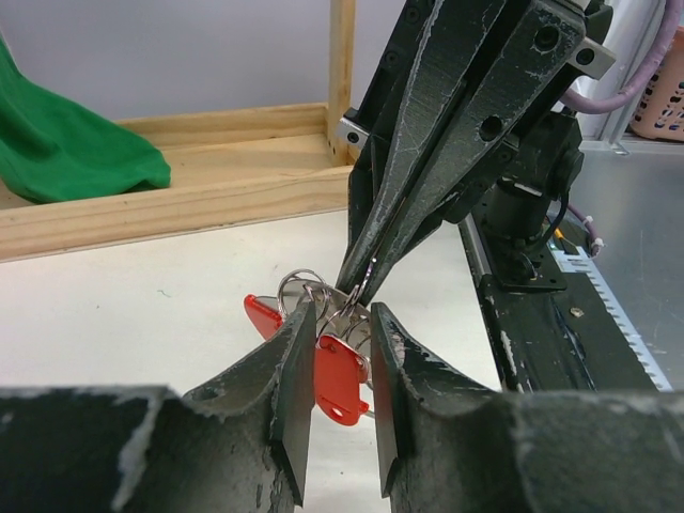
Input: Which is nearer in depth, the surface at (568, 346) or the surface at (279, 316)?
Output: The surface at (279, 316), by the look of it.
Input: Which one is farther, camera-wise: the surface at (57, 157) or the surface at (187, 359)?
Output: The surface at (57, 157) sits farther back.
Input: How far into the scene is the surface at (596, 488), counting from the camera, in inches?
Output: That's 1.1 inches.
Input: Tell me which of the surface at (106, 207) and the surface at (378, 81) is more distant from the lens.
Output: The surface at (106, 207) is the more distant one.
